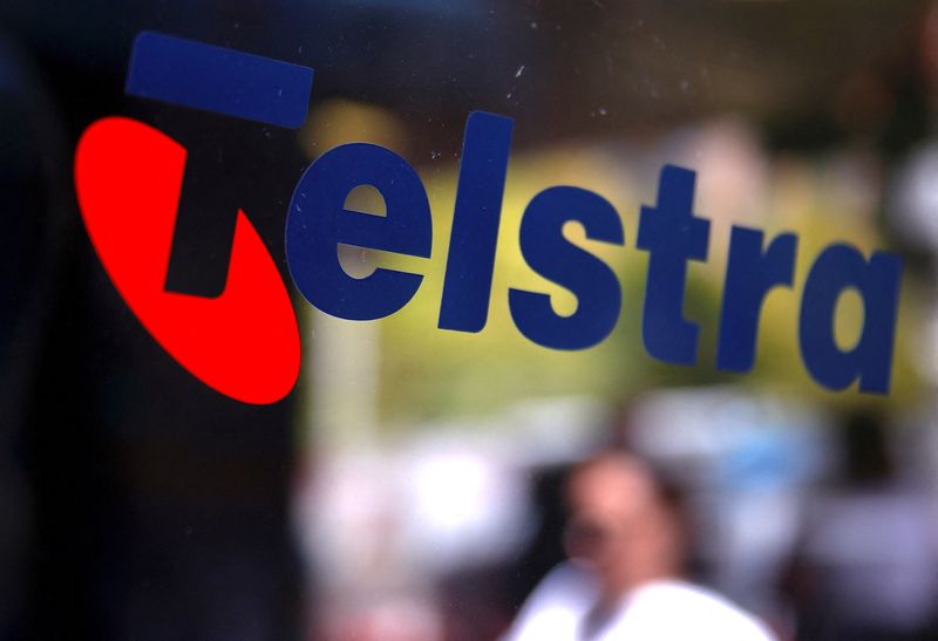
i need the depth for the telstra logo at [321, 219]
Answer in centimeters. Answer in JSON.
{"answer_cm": 51.8}
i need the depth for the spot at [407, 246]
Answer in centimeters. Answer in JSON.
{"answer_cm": 53.0}
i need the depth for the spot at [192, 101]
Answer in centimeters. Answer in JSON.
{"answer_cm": 49.8}
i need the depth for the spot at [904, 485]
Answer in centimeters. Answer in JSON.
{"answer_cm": 75.5}
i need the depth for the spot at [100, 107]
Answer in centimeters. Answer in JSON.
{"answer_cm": 49.1}
